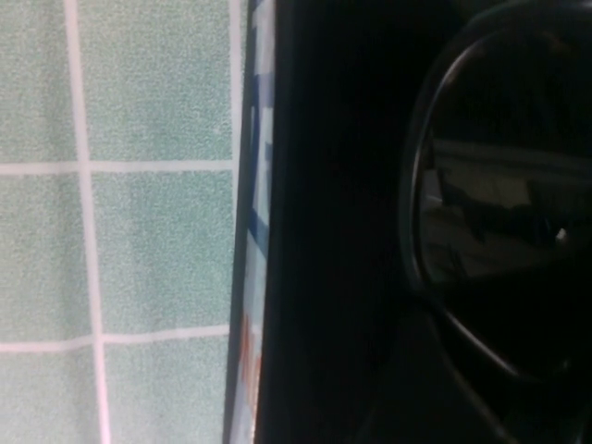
Range to the surface at (63, 196)? Roughly 15.6 centimeters.
How much distance separates the camera from the surface at (160, 352)? Roughly 17.0 centimeters.
What depth does the camera see the surface at (110, 382) at? Roughly 17.0 centimeters.
Can you tell how far the surface at (85, 30) is from the camera? Roughly 14.7 centimeters.
how far is the surface at (110, 382) from the surface at (85, 30) in real life Roughly 10.0 centimeters.
If you stretched a string from the surface at (148, 174) straight to the surface at (223, 262), how long would it be? Roughly 3.3 centimeters.
How much is the distance from the surface at (69, 402) to the surface at (63, 196)? Roughly 6.3 centimeters.
The surface at (69, 402) — depth? Roughly 16.9 centimeters.
